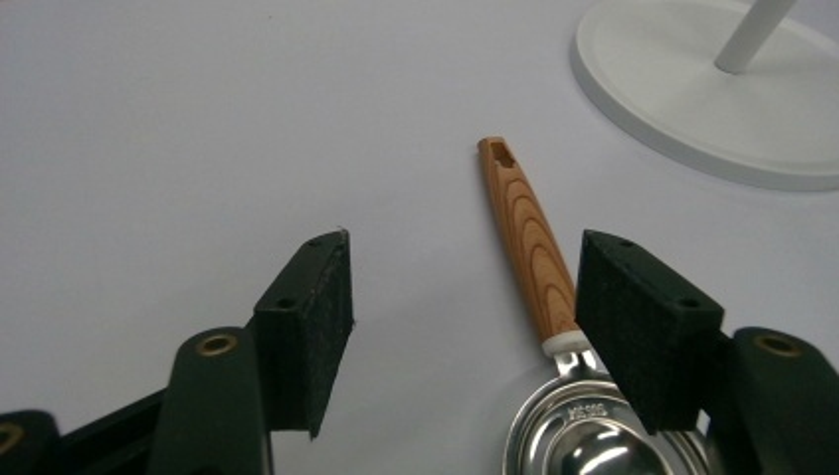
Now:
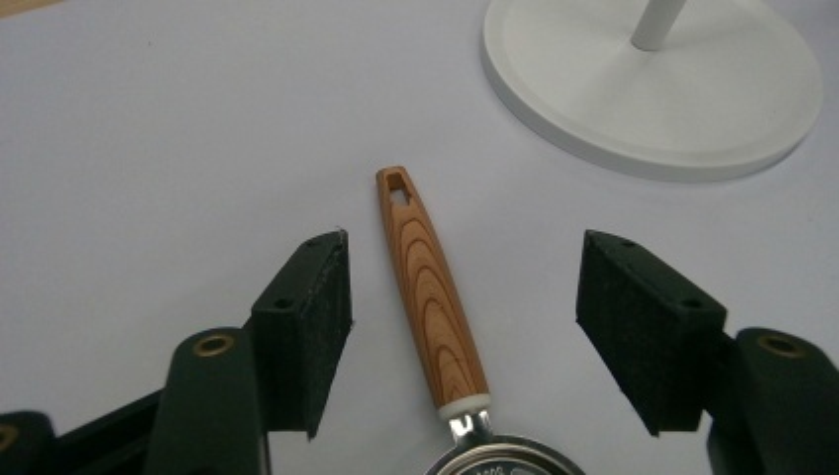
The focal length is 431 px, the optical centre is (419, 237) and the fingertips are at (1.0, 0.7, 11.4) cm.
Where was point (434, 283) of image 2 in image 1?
[540, 232]
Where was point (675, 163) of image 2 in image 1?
[763, 167]
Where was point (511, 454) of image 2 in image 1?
[611, 392]
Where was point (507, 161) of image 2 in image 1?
[598, 149]
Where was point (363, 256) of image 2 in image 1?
[460, 215]
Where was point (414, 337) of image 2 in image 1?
[516, 281]
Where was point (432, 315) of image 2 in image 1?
[539, 258]
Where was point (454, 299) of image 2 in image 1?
[557, 249]
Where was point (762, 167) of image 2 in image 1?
out of view
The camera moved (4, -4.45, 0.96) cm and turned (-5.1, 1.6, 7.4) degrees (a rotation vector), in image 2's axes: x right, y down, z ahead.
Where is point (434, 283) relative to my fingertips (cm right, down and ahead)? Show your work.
Match in image 1: (540, 232)
Lens distortion: small
Without the rotation = (540, 232) rotated by (5.1, -1.6, -7.4) degrees = (524, 179)
Parallax in y = 179 - 283 = -104 px
Pixels from centre = 179 - 237 = -58 px
Depth = (focal length * move down - pixels from centre * move ahead) / parallax = (431 * (-4.45) - (-58) * 0.96) / (-104) = (-1917.95 - (-55.68)) / (-104) = -1862.27 / (-104) = 17.9 cm
Right of the camera = (x - centre x) * depth / focal length = (434 - 419) * 17.9 / 431 = 0.6 cm
Down from the camera = (y - centre y) * depth / focal length = (283 - 237) * 17.9 / 431 = 1.9 cm
Offset = (right, down, depth) - fingertips = (0.6, 1.9, 17.9) - (1.0, 0.7, 11.4) = (-0.4, 1.2, 6.5) cm
Between the fingers? no
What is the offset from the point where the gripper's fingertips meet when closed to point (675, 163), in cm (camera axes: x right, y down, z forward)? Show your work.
Match in image 1: (763, 167)
Lens distortion: small
Without the rotation = (763, 167) rotated by (5.1, -1.6, -7.4) degrees = (737, 86)
Parallax in y = 86 - 163 = -77 px
Pixels from centre = 86 - 237 = -151 px
Depth = (focal length * move down - pixels from centre * move ahead) / parallax = (431 * (-4.45) - (-151) * 0.96) / (-77) = (-1917.95 - (-144.96)) / (-77) = -1772.99 / (-77) = 23.0 cm
Right of the camera = (x - centre x) * depth / focal length = (675 - 419) * 23.0 / 431 = 13.7 cm
Down from the camera = (y - centre y) * depth / focal length = (163 - 237) * 23.0 / 431 = -3.9 cm
Offset = (right, down, depth) - fingertips = (13.7, -3.9, 23.0) - (1.0, 0.7, 11.4) = (12.7, -4.6, 11.6) cm
Between the fingers? no
